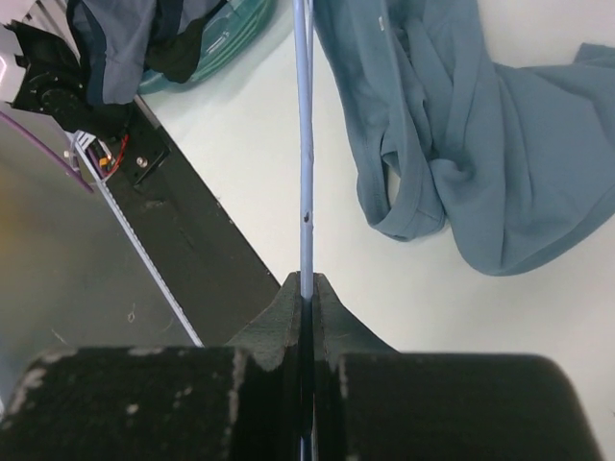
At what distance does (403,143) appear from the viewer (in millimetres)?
332

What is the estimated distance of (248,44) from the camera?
17.86 inches

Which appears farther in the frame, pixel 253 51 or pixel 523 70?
pixel 253 51

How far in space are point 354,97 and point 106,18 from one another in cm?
26.1

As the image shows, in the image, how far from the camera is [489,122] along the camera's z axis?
32.2 centimetres

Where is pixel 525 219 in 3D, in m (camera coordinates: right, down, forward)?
(0.178, -0.011, 0.311)

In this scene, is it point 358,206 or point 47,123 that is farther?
point 47,123

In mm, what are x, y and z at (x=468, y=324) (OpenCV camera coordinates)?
(144, 84, 344)

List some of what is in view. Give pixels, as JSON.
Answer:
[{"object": "hanger", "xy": [305, 144]}]

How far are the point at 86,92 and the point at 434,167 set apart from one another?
1.243 ft

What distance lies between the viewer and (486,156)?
0.317m

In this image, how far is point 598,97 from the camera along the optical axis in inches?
11.68

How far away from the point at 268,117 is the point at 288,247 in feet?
0.509

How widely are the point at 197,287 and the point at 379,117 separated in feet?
0.924

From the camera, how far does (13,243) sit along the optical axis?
0.578m

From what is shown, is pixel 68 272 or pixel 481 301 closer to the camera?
pixel 481 301

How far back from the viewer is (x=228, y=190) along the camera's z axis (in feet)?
1.477

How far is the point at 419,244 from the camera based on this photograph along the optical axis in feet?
1.203
